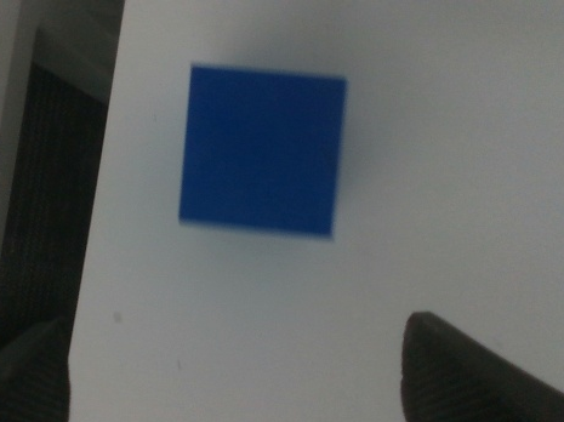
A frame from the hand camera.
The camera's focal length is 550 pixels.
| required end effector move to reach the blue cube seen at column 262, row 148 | right: 0.5 inches, up: 1.1 inches and forward: 3.1 inches |
